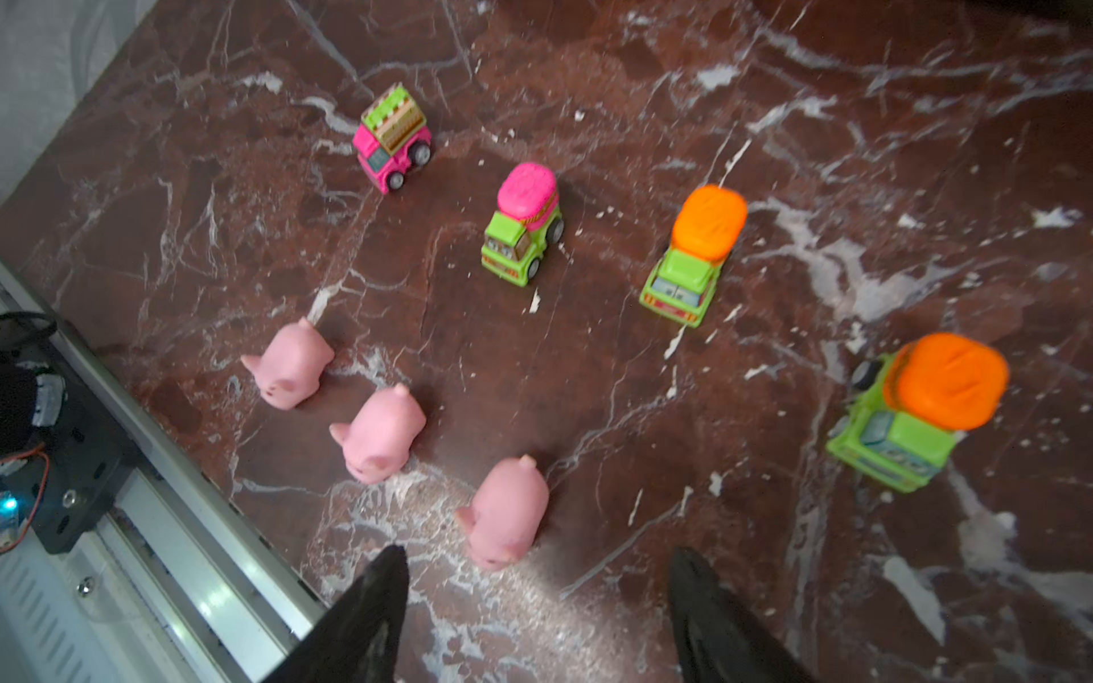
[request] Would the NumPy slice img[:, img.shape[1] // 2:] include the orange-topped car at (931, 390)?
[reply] Yes
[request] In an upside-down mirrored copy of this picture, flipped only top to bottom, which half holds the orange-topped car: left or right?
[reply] Right
